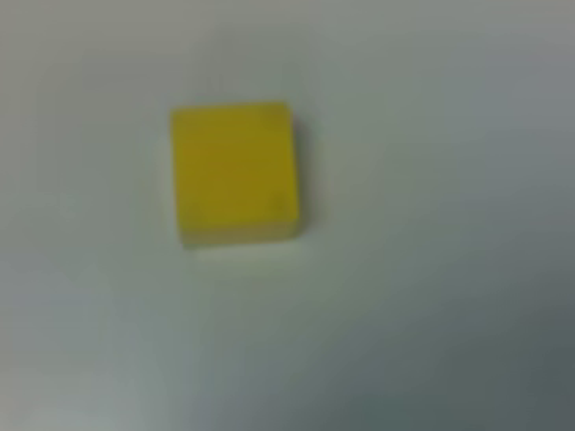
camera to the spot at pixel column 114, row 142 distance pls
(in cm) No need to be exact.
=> Approximately 36 cm.
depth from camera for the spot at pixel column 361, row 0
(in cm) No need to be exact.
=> The depth is 38 cm.
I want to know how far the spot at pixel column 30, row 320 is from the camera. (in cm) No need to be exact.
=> The spot at pixel column 30, row 320 sits about 34 cm away.
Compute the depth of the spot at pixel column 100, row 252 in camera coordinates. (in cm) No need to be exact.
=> Somewhere near 34 cm.
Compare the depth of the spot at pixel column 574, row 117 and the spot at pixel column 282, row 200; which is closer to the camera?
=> Should be the spot at pixel column 282, row 200.
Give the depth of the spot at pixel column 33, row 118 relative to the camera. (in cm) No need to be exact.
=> Its depth is about 36 cm.
